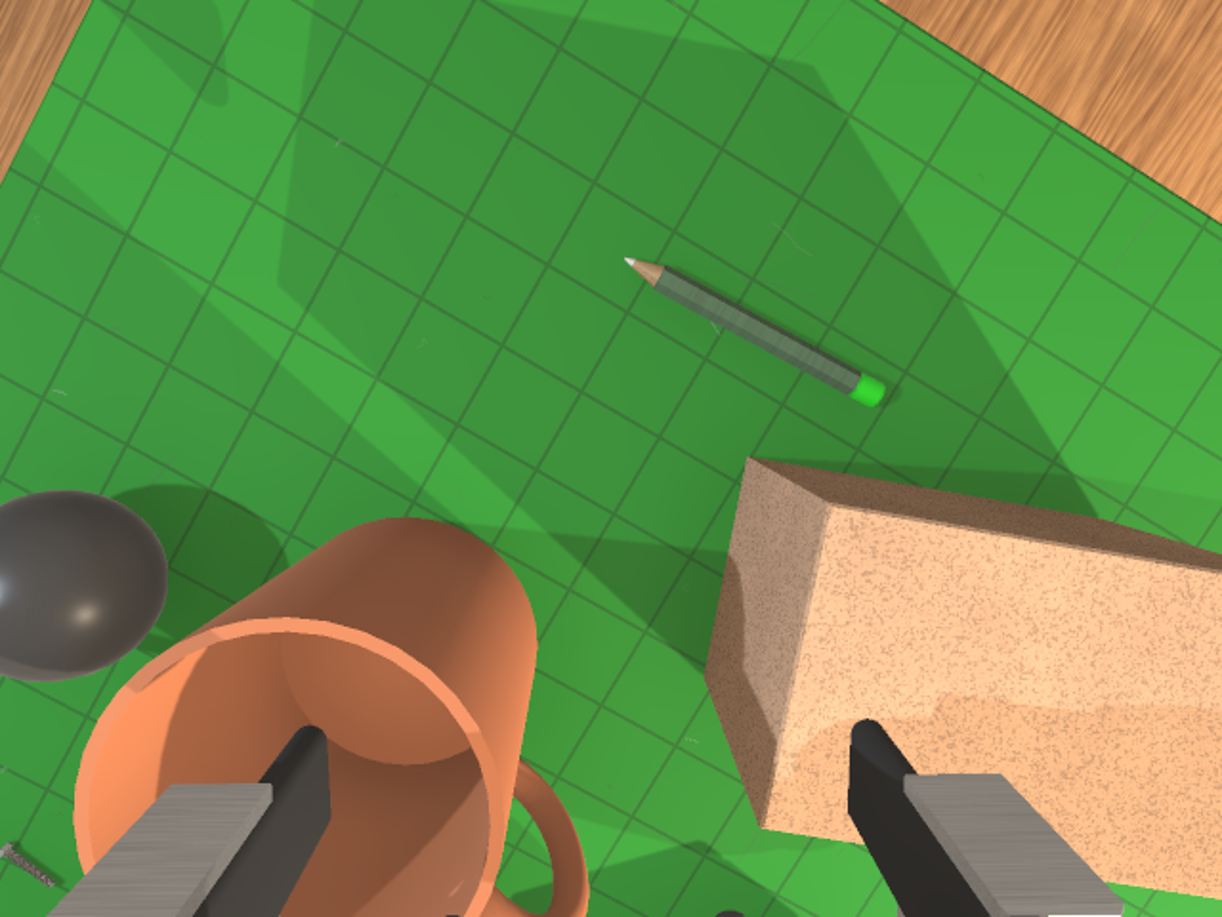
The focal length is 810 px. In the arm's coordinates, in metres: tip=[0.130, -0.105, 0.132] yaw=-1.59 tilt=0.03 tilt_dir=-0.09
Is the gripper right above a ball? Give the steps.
Ball: at (75, 583)
Spot straight below the gripper: (590, 608)
Offset right in the picture ≈ -0.141 m
Offset up in the picture ≈ 0.023 m
Picture right, in the arm's axes = (cos(yaw), sin(yaw)) = (cos(-1.59), sin(-1.59)) = (-0.019, -1.000)
Picture up, in the arm's axes = (-sin(yaw), cos(yaw)) = (1.000, -0.019)
Move = offset right × picture right + offset up × picture up = -0.141 × (-0.019, -1.000) + 0.023 × (1.000, -0.019) = (0.026, 0.141) m
New position = tip + move = (0.130, -0.105) + (0.026, 0.141) = (0.156, 0.036) m
Length of the move = √(0.026² + 0.141²) = 0.143 m
Lined up (within 0.02 m)? 0.143 ≥ 0.02, so no
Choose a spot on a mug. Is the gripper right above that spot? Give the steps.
Mug: at (369, 719)
Spot straight below the gripper: (590, 608)
Offset right in the picture ≈ -0.075 m
Offset up in the picture ≈ -0.036 m
Picture right, in the arm's axes = (cos(yaw), sin(yaw)) = (cos(-1.59), sin(-1.59)) = (-0.019, -1.000)
Picture up, in the arm's axes = (-sin(yaw), cos(yaw)) = (1.000, -0.019)
Move = offset right × picture right + offset up × picture up = -0.075 × (-0.019, -1.000) + (-0.036) × (1.000, -0.019) = (-0.035, 0.076) m
New position = tip + move = (0.130, -0.105) + (-0.035, 0.076) = (0.095, -0.029) m
Length of the move = √((-0.035)² + 0.076²) = 0.084 m
Lined up (within 0.02 m)? 0.084 ≥ 0.02, so no
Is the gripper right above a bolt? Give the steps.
Bolt: at (25, 864)
Spot straight below the gripper: (590, 608)
Offset right in the picture ≈ -0.195 m
Offset up in the picture ≈ -0.088 m
Picture right, in the arm's axes = (cos(yaw), sin(yaw)) = (cos(-1.59), sin(-1.59)) = (-0.019, -1.000)
Picture up, in the arm's axes = (-sin(yaw), cos(yaw)) = (1.000, -0.019)
Move = offset right × picture right + offset up × picture up = -0.195 × (-0.019, -1.000) + (-0.088) × (1.000, -0.019) = (-0.084, 0.197) m
New position = tip + move = (0.130, -0.105) + (-0.084, 0.197) = (0.046, 0.092) m
Length of the move = √((-0.084)² + 0.197²) = 0.214 m
Lined up (within 0.02 m)? 0.214 ≥ 0.02, so no
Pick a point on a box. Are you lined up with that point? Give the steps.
Box: at (974, 663)
Spot straight below the gripper: (590, 608)
Offset right in the picture ≈ 0.088 m
Offset up in the picture ≈ 0.015 m (measured in the arm's xy plane; from this camera angle, the point appears below the landing spot)
Picture right, in the arm's axes = (cos(yaw), sin(yaw)) = (cos(-1.59), sin(-1.59)) = (-0.019, -1.000)
Picture up, in the arm's axes = (-sin(yaw), cos(yaw)) = (1.000, -0.019)
Move = offset right × picture right + offset up × picture up = 0.088 × (-0.019, -1.000) + 0.015 × (1.000, -0.019) = (0.013, -0.088) m
New position = tip + move = (0.130, -0.105) + (0.013, -0.088) = (0.143, -0.193) m
Length of the move = √(0.013² + (-0.088)²) = 0.089 m
Lined up (within 0.02 m)? 0.089 ≥ 0.02, so no
